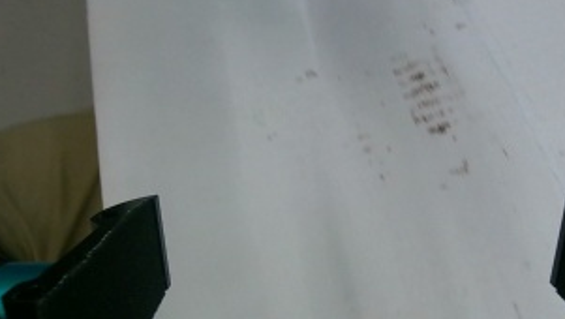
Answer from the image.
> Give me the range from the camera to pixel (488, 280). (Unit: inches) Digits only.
9.3
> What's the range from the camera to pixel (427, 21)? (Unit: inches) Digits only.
12.6
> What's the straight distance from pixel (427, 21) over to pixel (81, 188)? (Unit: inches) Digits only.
14.8
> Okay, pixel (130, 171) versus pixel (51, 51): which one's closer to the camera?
pixel (130, 171)
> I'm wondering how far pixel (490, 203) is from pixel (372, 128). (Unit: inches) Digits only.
3.7
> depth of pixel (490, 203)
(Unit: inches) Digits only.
10.1
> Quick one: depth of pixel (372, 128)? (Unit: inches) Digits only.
11.3
